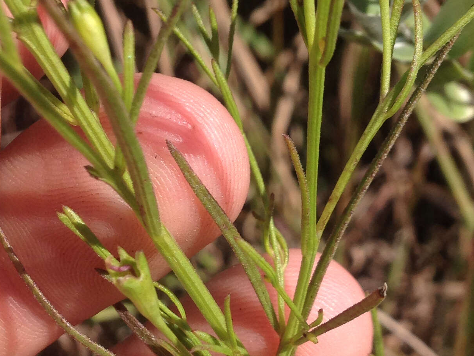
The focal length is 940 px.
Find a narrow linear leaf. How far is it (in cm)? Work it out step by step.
Location: (371, 176)
Edges: (304, 310), (453, 39)
Size in pixels = sqrt((453 - 304)**2 + (310 - 39)**2) = 309 px
True size ~ 3.9 cm
Depth = focal length * true size / size in pixels = 940 * 3.9 / 309 = 11.9 cm
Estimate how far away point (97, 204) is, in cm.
15.0
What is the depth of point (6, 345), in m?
0.176
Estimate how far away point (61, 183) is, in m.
0.153
